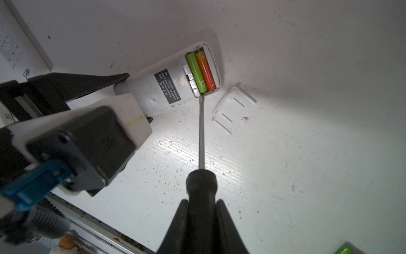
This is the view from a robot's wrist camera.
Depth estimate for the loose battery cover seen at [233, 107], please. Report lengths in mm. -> 176 mm
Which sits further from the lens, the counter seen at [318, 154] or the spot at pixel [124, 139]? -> the counter seen at [318, 154]
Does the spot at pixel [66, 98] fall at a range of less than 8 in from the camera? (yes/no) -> yes
